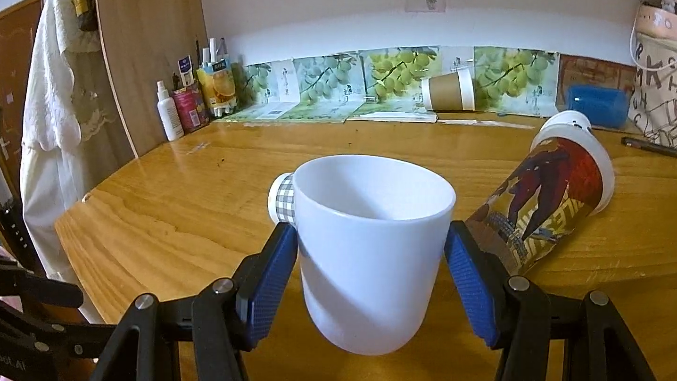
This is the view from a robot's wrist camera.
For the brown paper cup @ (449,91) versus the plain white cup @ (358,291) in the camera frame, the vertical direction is up.
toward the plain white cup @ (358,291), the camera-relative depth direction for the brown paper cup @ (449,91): closer
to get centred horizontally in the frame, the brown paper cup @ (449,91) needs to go left.
